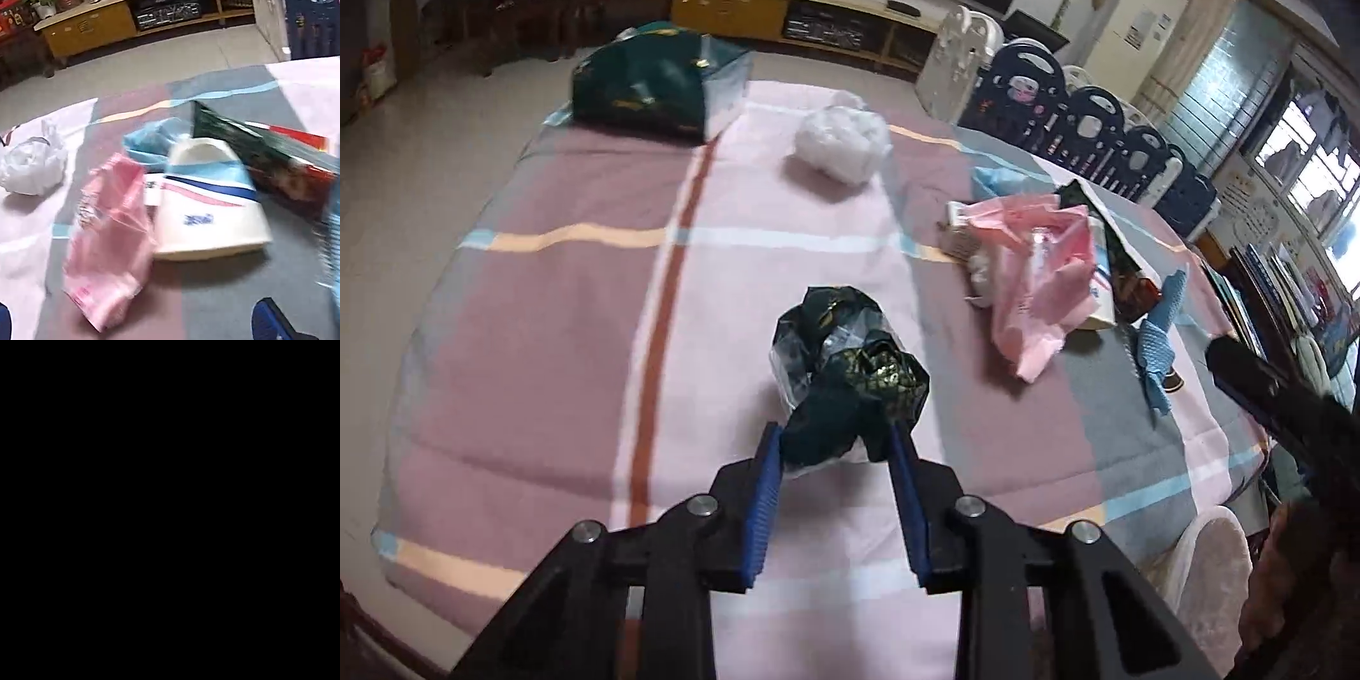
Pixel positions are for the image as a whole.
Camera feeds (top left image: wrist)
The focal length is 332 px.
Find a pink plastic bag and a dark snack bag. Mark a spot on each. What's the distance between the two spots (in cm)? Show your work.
Pink plastic bag: pixel (112, 237), depth ≈ 21.8 cm
Dark snack bag: pixel (263, 156), depth ≈ 23.9 cm
Difference across the image ≈ 12.8 cm
Depth difference = 23.9 - 21.8 = 2.1 cm
Distance = √(difference across the image² + depth difference²) = √(12.8² + 2.1²) = 13.0 cm
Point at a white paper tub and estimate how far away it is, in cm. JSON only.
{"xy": [209, 215], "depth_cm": 23.2}
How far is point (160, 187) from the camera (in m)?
0.248
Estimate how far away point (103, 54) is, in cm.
214.9
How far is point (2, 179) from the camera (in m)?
0.353
